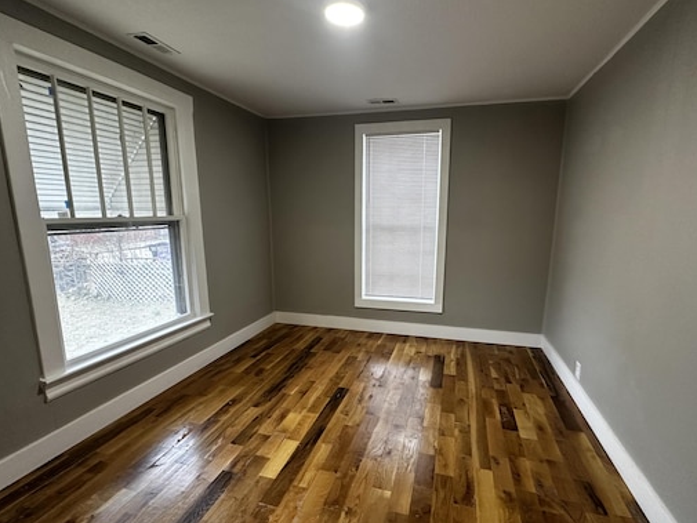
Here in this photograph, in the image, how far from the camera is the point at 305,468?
1832 mm

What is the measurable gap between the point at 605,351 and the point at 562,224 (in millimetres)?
1366

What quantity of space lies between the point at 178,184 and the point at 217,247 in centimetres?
65

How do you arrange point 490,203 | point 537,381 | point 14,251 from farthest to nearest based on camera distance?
point 490,203 > point 537,381 > point 14,251

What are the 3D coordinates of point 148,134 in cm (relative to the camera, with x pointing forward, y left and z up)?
(258, 141, 89)

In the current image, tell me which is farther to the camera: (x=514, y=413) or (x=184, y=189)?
(x=184, y=189)

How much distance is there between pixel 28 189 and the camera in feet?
5.93

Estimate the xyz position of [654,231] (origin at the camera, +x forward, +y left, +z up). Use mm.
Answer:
(1585, -1432, 138)

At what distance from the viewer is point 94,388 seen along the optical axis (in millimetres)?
2155

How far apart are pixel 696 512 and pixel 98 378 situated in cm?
297

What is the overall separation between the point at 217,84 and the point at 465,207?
246 centimetres

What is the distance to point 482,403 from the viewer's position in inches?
96.2

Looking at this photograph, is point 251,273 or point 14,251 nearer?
point 14,251

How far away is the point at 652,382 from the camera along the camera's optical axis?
153cm

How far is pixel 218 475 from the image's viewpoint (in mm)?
1789

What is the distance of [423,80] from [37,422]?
3.27m

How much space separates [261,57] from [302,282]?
236cm

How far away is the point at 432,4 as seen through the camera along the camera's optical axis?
5.68 ft

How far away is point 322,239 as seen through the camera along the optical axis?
3987 millimetres

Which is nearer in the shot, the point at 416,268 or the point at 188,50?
the point at 188,50

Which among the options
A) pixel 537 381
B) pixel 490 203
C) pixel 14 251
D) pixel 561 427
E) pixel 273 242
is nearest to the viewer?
pixel 14 251

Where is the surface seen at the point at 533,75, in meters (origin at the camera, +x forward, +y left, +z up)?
(2.61, -1.38, 1.38)

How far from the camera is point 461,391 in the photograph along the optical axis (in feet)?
8.59
